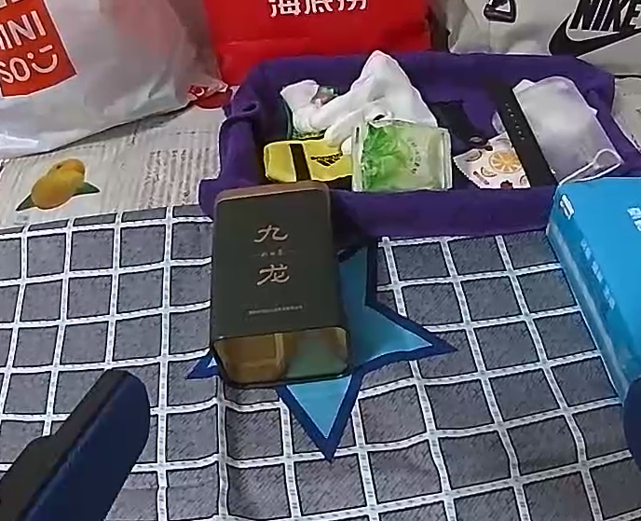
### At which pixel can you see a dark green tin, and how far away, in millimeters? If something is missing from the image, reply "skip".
[279, 279], 337 mm

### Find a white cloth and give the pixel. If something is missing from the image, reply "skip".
[373, 102]

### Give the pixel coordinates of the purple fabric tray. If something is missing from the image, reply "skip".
[247, 112]

